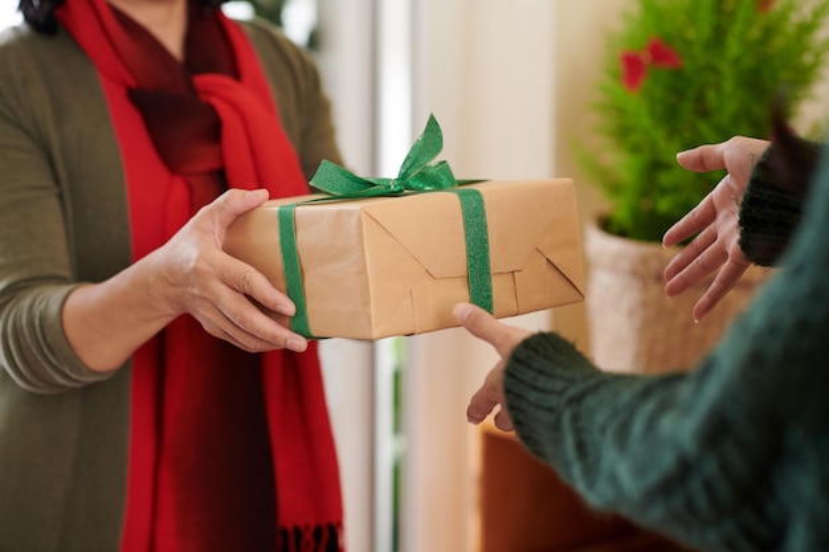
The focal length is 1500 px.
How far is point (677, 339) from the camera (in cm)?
211.6
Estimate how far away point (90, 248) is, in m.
1.62
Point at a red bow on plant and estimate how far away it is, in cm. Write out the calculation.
Pixel: (645, 61)
Edges: (623, 74), (672, 49)
Size in pixels = sqrt((672 - 623)^2 + (74 - 49)^2) = 55 px
Physical size: about 7.8 cm
Distance from the camera = focal length * physical size / size in pixels = 1500 * 7.8 / 55 = 212.7 cm
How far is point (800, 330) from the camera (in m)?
1.01
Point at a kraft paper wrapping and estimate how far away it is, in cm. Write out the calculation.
Pixel: (419, 256)
Edges: (231, 253), (580, 248)
Size in pixels = sqrt((580 - 231)^2 + (253 - 248)^2) = 349 px
Physical size: about 31.7 cm
Distance from the camera = focal length * physical size / size in pixels = 1500 * 31.7 / 349 = 136.2 cm
